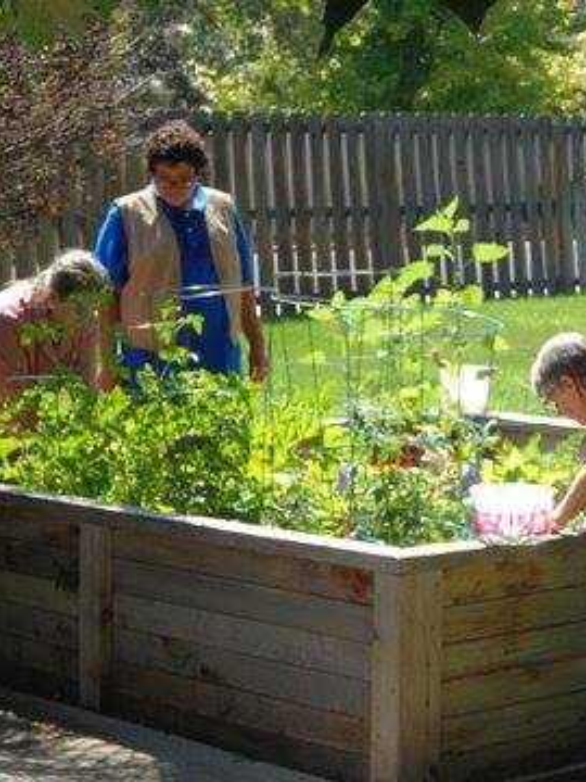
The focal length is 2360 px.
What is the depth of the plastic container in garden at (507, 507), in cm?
608.4
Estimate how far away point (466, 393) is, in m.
7.53
